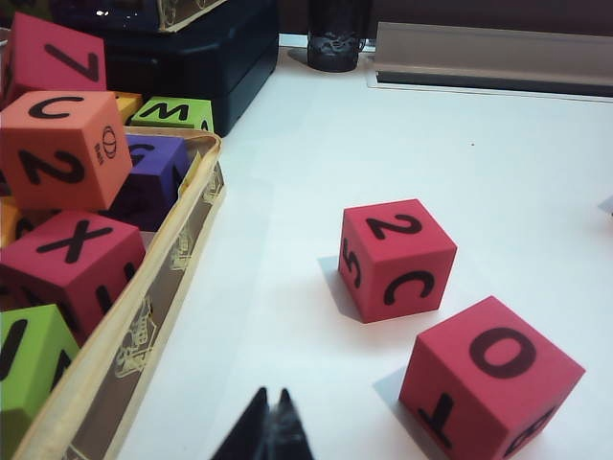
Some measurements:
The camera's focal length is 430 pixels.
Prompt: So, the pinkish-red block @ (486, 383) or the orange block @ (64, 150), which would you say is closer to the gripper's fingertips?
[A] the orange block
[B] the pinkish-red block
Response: B

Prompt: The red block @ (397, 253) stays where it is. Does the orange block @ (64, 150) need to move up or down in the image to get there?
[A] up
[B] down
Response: B

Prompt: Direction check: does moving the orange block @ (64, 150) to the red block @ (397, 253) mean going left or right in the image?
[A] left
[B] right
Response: B

